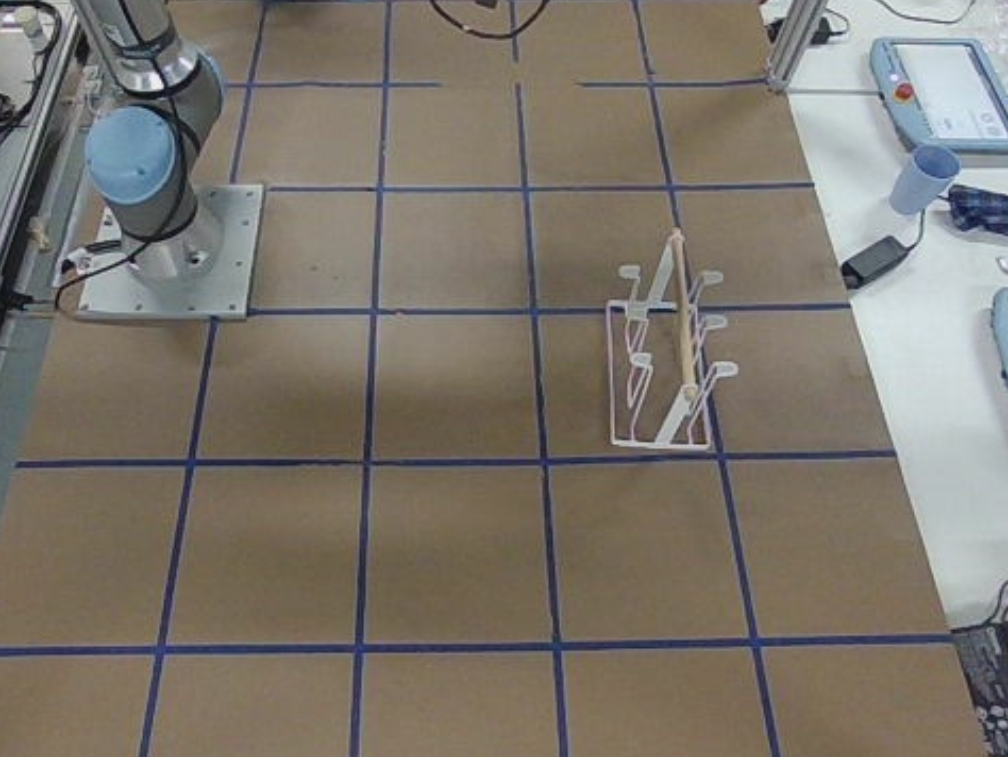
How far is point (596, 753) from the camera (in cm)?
88.7
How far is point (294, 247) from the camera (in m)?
1.241
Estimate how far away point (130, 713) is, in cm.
90.9
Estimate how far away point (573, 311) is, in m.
1.176
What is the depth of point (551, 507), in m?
1.027
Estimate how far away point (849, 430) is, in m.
1.078
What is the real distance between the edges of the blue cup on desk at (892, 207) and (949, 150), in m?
0.127
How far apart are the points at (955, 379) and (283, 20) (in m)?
1.324
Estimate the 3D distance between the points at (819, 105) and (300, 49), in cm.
98.9
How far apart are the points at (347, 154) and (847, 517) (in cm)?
94.2
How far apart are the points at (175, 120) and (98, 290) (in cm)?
29.2
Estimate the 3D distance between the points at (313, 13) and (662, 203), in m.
0.770
